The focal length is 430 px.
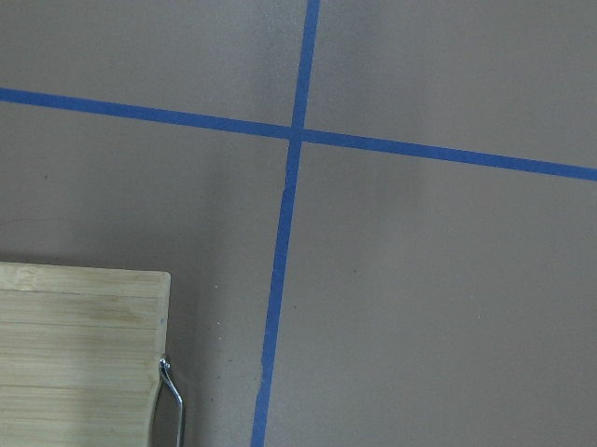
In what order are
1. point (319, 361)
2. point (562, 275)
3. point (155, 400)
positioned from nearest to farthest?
point (155, 400), point (319, 361), point (562, 275)

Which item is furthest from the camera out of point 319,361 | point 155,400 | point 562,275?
point 562,275

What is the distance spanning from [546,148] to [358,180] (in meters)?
0.168

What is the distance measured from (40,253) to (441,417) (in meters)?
0.345

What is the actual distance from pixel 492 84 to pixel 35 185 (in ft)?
1.258

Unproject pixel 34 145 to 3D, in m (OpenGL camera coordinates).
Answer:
(-0.205, 0.060, -0.334)

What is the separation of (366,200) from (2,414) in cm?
31.5

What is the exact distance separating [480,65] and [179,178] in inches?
10.74

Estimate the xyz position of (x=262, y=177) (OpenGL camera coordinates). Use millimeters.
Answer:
(-29, 36, -349)

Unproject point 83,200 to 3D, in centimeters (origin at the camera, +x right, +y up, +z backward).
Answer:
(-16.8, 1.7, -33.6)

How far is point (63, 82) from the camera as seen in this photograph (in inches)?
13.34

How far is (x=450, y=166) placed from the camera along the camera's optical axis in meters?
0.364

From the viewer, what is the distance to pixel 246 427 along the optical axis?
13.29 inches

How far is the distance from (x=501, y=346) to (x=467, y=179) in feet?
0.471

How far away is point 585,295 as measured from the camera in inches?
14.54

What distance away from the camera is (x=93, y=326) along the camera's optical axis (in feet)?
1.034

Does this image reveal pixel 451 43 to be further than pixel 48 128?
Yes

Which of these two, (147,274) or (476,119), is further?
(476,119)

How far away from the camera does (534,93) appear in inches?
14.73

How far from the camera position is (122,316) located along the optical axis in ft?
1.042

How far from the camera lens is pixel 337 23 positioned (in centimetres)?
36.2

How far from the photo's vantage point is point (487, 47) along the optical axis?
372 mm

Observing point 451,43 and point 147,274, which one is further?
point 451,43
